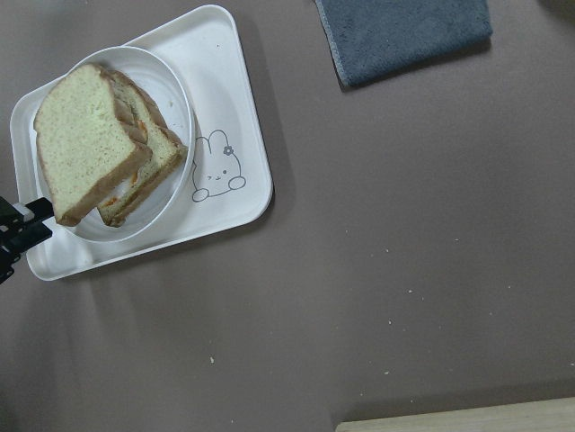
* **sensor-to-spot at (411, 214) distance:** 0.339 m
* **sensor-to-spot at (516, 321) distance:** 0.308 m
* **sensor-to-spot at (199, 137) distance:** 0.414 m
